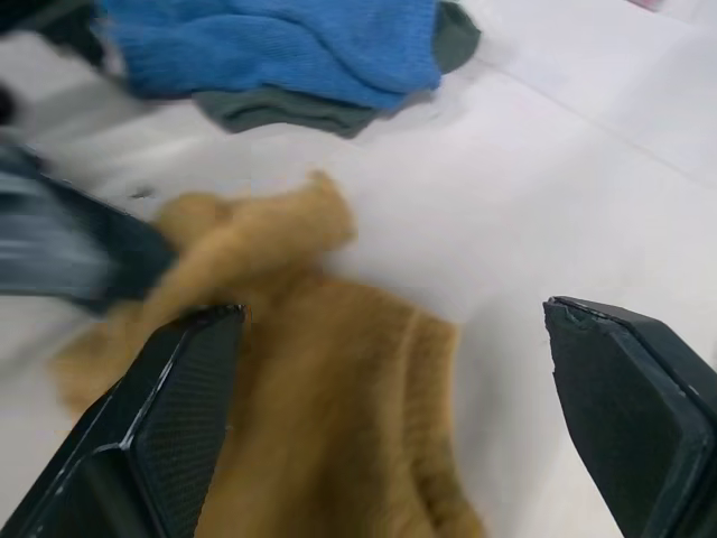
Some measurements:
Which one is more distant from the lens: the point at (322,469) or the point at (67,261)?
point at (322,469)
Which lies at a shorter distance from the camera: the point at (463,84) or the point at (101,328)?
point at (101,328)
What depth does the camera see the point at (489,387) at? I need it in cm.
14.4
